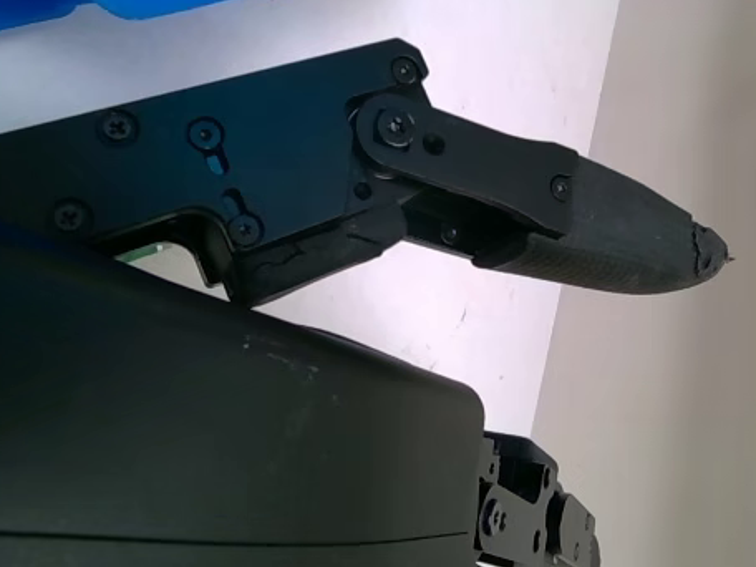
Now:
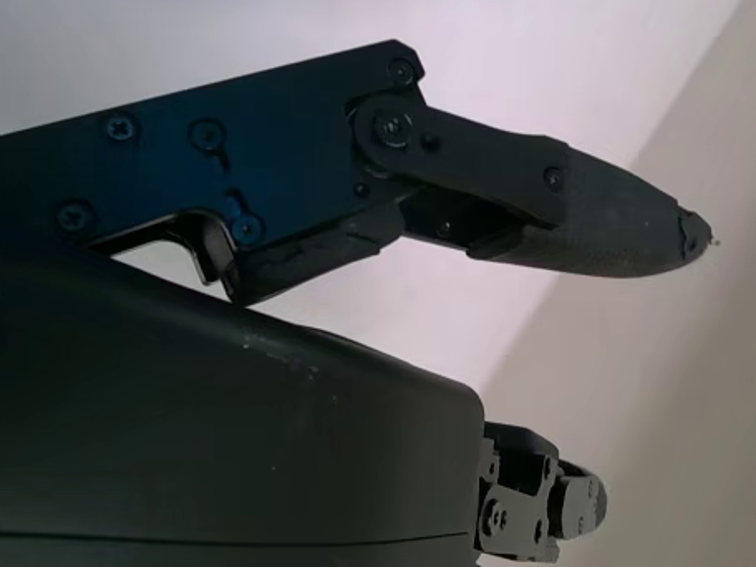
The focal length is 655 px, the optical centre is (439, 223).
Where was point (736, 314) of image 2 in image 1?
[735, 229]
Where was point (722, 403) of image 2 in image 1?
[753, 315]
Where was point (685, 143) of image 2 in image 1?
[631, 90]
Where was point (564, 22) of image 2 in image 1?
[508, 14]
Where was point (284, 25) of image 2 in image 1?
hidden
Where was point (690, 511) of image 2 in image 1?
out of view
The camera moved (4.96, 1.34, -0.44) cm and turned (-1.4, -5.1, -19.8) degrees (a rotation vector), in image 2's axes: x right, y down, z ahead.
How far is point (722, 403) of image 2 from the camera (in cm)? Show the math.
Match in image 1: (753, 315)
Lens distortion: small
Without the rotation = (753, 315) rotated by (1.4, 5.1, 19.8) degrees = (775, 418)
Disparity in x = 775 - 722 = 53 px
Pixels from centre = 775 - 439 = 336 px
Depth = (focal length · move right - pixels from centre · move ahead) / disparity = (655 · 4.96 - 336 · (-0.44)) / 53 = (3248.8 - (-147.84)) / 53 = 3396.64 / 53 = 64.1 cm
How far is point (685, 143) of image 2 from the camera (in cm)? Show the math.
Match in image 1: (631, 90)
Lens distortion: small
Without the rotation = (631, 90) rotated by (1.4, 5.1, 19.8) degrees = (734, 155)
Disparity in x = 734 - 685 = 49 px
Pixels from centre = 734 - 439 = 295 px
Depth = (focal length · move right - pixels from centre · move ahead) / disparity = (655 · 4.96 - 295 · (-0.44)) / 49 = (3248.8 - (-129.8)) / 49 = 3378.6 / 49 = 69.0 cm
